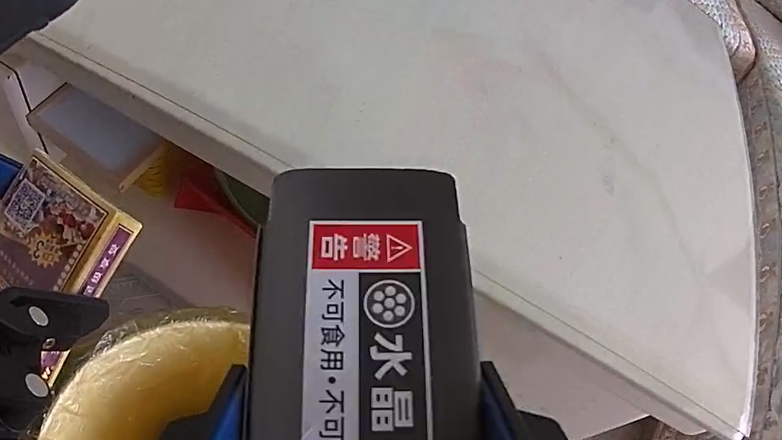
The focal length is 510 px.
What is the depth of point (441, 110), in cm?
32.2
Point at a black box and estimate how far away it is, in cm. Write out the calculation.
Location: (362, 404)
Opposite edges: (251, 376), (478, 376)
Size in the image = 478 - 251 = 227 px
Real size ≈ 4.9 cm
Depth = focal length * real size / size in the image = 510 * 4.9 / 227 = 11.0 cm
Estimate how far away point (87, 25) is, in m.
0.303
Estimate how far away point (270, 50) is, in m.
0.319
